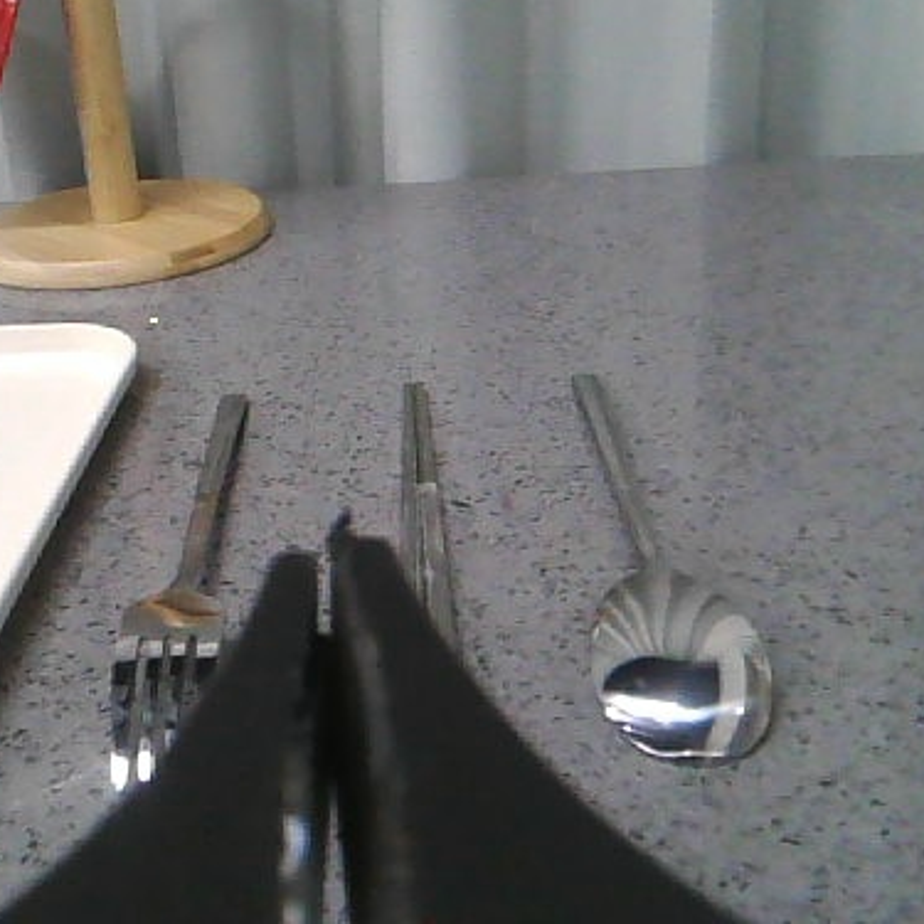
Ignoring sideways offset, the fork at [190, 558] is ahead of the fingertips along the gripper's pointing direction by 7 inches.
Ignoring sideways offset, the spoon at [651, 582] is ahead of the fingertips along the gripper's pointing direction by 6 inches.
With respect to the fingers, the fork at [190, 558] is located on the left.
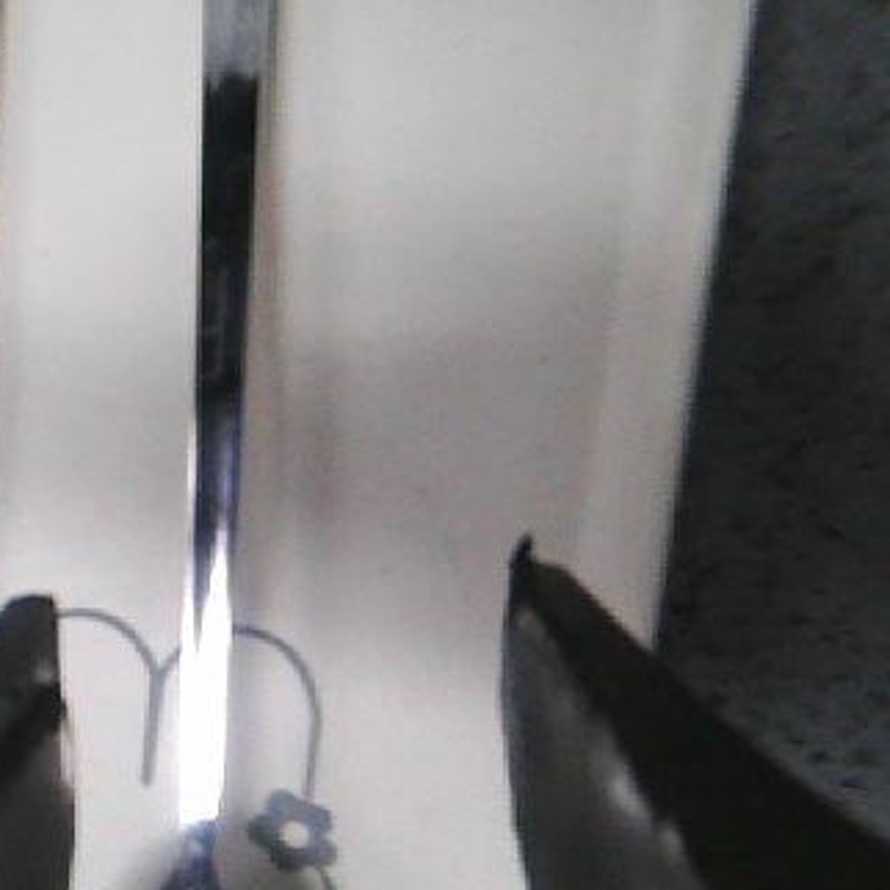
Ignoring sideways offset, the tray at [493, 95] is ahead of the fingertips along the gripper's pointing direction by 3 inches.
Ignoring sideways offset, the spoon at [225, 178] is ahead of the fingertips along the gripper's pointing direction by 3 inches.
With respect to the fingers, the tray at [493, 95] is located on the right.
